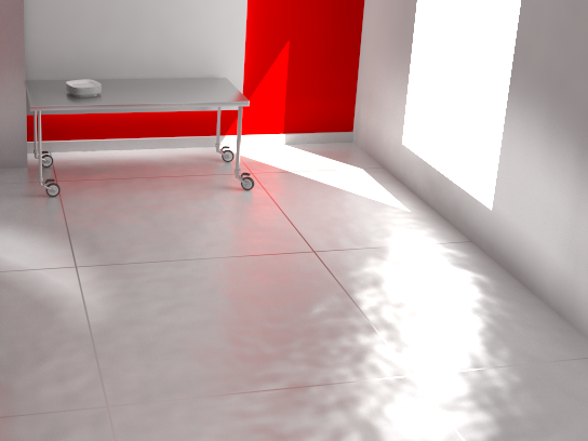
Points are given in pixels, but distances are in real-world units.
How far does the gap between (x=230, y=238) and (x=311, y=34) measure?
242cm

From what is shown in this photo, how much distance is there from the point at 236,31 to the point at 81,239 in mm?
2269

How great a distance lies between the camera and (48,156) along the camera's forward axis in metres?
7.23

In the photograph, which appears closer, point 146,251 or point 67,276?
point 67,276

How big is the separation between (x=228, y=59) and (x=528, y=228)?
9.34ft

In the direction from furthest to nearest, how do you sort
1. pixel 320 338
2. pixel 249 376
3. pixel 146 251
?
pixel 146 251, pixel 320 338, pixel 249 376

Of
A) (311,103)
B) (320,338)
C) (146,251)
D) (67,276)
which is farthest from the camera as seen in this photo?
(311,103)

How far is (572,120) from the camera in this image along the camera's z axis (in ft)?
17.4

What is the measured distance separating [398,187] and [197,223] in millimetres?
1744

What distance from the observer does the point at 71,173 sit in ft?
23.6

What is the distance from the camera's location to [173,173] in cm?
733

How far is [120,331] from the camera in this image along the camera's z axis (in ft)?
16.5

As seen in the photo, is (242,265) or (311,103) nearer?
(242,265)

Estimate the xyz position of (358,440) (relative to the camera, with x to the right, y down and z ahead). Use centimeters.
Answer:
(28, 96, 429)

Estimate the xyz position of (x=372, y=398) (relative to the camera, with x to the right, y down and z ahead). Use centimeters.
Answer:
(37, 83, 461)

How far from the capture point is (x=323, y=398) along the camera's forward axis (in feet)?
15.0

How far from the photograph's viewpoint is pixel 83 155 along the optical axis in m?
7.60

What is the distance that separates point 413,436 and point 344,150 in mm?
4102

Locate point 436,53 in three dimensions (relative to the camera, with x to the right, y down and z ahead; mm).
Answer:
(1070, -1259, 7223)

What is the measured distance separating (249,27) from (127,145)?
4.56ft

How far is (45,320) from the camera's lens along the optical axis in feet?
16.6

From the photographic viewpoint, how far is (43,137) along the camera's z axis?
24.8ft

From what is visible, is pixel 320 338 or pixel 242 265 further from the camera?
pixel 242 265
